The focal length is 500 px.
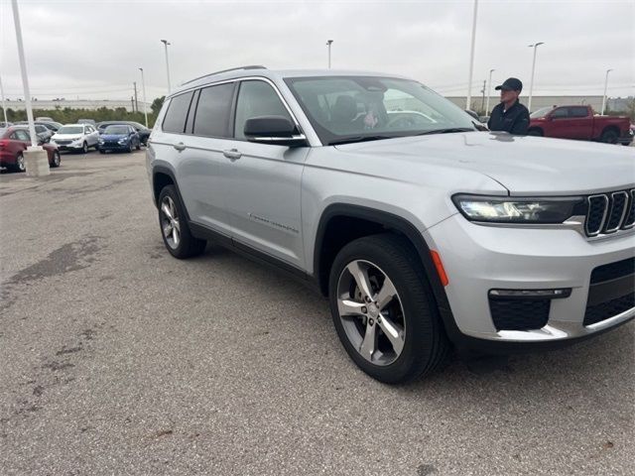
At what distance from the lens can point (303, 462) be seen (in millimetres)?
2287

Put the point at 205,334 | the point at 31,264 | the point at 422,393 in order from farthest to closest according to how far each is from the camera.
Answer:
1. the point at 31,264
2. the point at 205,334
3. the point at 422,393

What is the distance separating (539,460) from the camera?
2.24m

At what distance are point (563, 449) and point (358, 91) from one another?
267 cm

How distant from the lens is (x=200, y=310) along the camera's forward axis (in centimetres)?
410

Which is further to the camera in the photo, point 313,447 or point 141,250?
point 141,250

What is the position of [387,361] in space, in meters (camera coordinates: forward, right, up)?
(2.88, 0.40, -0.71)

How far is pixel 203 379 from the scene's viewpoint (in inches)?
119

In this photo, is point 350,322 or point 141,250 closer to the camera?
point 350,322

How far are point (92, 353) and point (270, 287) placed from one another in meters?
1.66

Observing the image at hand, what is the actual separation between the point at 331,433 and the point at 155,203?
429 cm

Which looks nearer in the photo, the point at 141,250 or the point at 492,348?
the point at 492,348

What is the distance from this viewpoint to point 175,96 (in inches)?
219

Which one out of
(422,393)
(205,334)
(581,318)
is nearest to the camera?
(581,318)

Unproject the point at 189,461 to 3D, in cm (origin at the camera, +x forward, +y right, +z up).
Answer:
(231, -60, -104)

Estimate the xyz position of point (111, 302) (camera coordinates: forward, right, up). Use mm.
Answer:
(4328, -1785, -563)

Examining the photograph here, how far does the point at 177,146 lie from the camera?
16.5ft

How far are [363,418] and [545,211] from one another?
1360 mm

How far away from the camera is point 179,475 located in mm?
2229

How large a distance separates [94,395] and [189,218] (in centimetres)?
244

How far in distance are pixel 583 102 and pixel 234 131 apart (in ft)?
199

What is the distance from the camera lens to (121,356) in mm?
3346

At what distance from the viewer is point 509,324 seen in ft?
7.61
